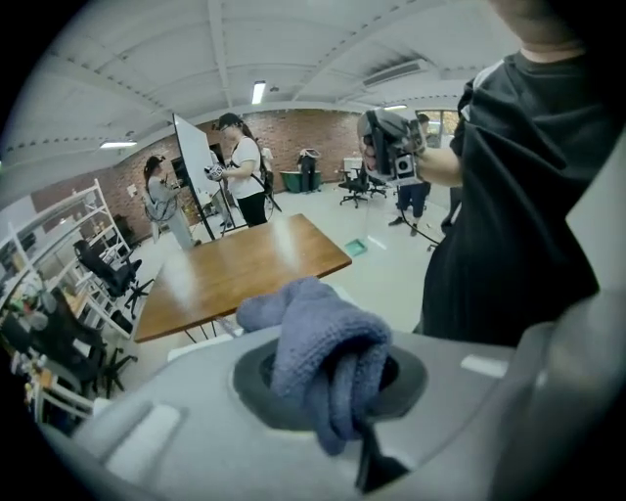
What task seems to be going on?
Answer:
People seem to be using hand-held devices in a workshop, perhaps to record handling tasks.
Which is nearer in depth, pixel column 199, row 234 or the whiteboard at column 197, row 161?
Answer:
The whiteboard at column 197, row 161
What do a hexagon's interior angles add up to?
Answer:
The interior angles of a hexagon add up to 720 degrees.
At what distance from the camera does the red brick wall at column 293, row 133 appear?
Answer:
11.2 feet
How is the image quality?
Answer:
The image is a bit soft, with strong fisheye distortion and dark corners.
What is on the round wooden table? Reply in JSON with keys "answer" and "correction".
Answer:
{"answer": "nothing obvious on its top", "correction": "the wooden table is rectangular, not round"}
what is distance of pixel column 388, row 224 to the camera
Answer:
7.0 feet
